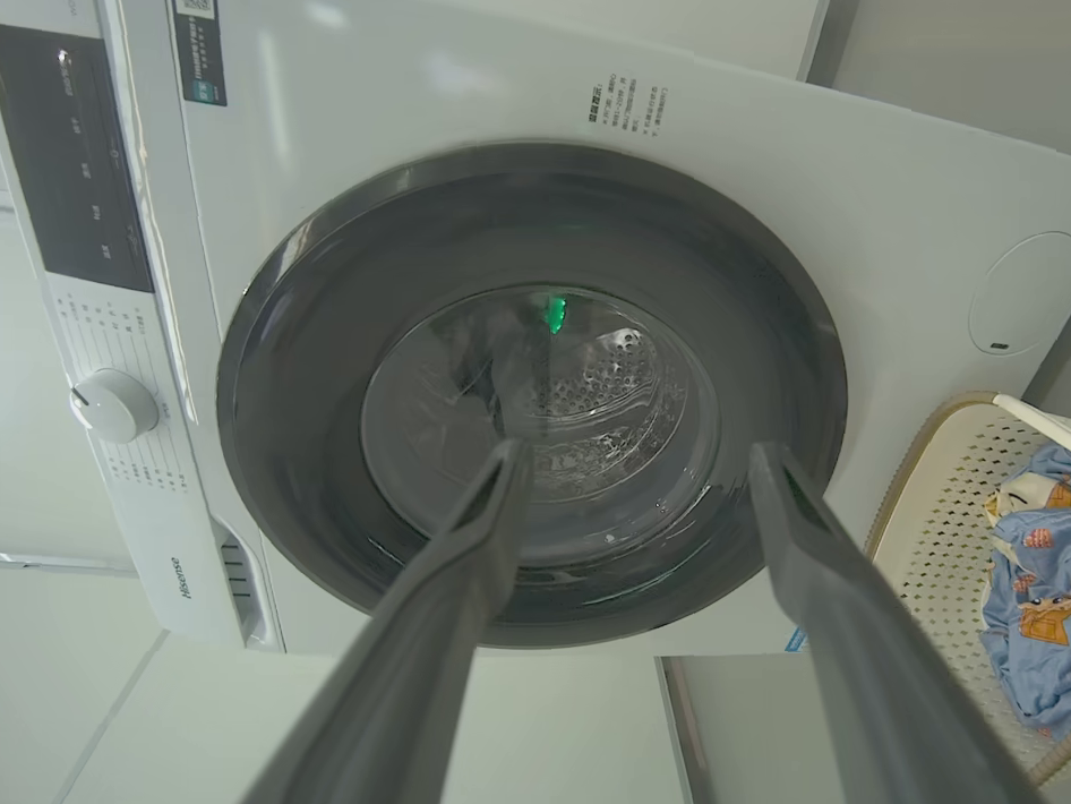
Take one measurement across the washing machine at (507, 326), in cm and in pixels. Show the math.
Physical size ≈ 76.4 cm
Opposite edges: (53, 325), (1059, 328)
Size in pixels = √((1059 − 53)² + (328 − 325)²) = 1006 px
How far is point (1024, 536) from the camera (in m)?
0.401
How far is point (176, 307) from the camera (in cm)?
35.8
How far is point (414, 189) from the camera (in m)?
0.306
